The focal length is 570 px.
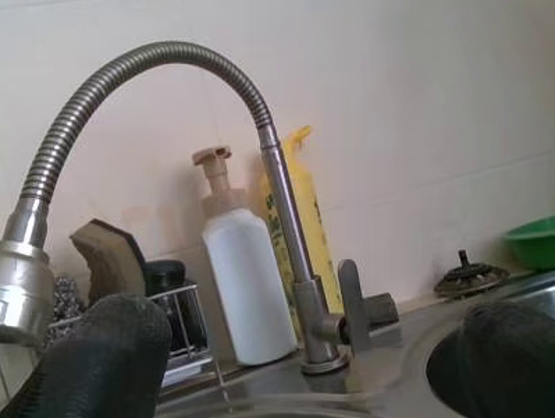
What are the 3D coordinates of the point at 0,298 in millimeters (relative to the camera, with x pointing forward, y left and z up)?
(236, 117, -38)

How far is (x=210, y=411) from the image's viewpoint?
418 mm

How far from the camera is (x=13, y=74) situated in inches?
19.91

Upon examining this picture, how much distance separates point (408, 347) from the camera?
0.462m

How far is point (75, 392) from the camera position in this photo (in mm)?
64

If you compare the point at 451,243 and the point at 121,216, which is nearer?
the point at 121,216

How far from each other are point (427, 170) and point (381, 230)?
94 mm

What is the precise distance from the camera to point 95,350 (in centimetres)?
7.3

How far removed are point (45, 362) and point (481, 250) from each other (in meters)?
0.657

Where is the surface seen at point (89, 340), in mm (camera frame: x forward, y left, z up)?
(75, 25, -18)

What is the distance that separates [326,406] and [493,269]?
0.314 m

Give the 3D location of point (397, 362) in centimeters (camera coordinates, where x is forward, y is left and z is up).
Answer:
(43.3, -9.3, -12.0)

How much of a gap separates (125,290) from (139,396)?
363 mm

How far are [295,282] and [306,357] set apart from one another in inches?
2.52

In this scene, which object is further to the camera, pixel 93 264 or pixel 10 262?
pixel 93 264

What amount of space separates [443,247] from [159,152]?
334mm

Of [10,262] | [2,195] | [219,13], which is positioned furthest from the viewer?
[219,13]

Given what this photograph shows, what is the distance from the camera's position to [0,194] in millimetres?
490

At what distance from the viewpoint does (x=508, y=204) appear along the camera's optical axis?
2.270 feet

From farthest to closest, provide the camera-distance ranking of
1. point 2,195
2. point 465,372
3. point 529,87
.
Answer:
point 529,87 > point 2,195 > point 465,372

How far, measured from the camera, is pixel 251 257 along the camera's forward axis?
1.629 feet

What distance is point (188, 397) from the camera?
453mm

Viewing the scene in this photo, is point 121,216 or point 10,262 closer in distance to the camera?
point 10,262
